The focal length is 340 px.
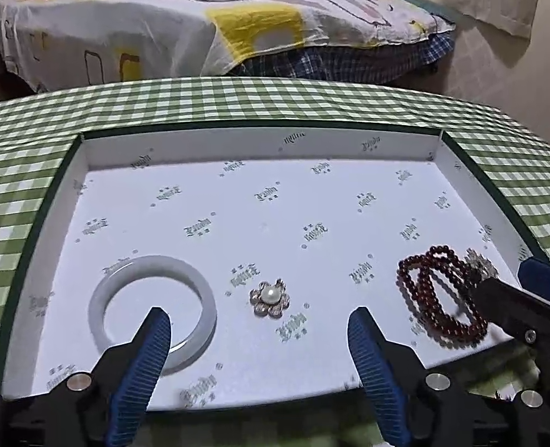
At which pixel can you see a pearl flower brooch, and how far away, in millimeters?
(270, 298), 185 millimeters

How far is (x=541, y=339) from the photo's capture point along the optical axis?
0.10m

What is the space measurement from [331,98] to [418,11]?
1.22 meters

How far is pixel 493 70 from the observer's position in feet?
4.32

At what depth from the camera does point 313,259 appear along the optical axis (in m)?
0.21

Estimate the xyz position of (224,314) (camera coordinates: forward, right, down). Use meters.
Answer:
(0.180, -0.027, 0.049)

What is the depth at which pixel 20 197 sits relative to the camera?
229 millimetres

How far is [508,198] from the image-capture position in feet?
0.98

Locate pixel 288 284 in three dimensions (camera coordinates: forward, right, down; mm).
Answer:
(199, 8, 36)

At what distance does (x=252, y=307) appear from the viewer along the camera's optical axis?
18.5 centimetres

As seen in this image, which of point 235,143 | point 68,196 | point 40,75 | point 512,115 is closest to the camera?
point 68,196

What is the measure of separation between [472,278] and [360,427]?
0.12 m

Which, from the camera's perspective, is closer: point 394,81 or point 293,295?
point 293,295

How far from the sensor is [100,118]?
359mm

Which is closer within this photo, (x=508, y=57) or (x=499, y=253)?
(x=499, y=253)

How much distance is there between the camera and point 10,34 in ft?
3.53

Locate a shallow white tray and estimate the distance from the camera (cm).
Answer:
(455, 154), 28.8 cm

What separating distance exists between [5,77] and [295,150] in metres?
2.26

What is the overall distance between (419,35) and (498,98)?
2.131ft

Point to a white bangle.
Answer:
[206,313]
